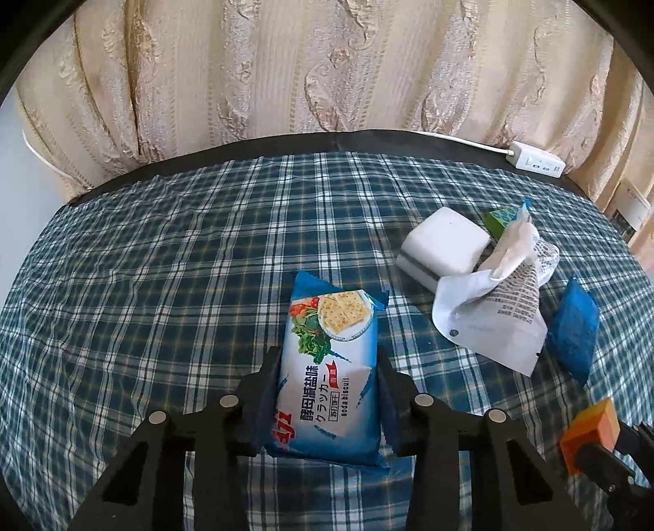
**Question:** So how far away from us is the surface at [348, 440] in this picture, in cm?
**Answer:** about 8.8 centimetres

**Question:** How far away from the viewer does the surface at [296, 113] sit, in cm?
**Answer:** about 29.1 centimetres

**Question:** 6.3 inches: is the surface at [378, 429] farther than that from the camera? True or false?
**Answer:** false

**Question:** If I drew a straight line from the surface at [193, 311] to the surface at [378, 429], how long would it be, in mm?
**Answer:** about 129 millimetres

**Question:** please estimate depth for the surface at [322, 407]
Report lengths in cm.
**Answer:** about 9.5 centimetres

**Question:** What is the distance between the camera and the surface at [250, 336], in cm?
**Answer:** about 13.7 centimetres

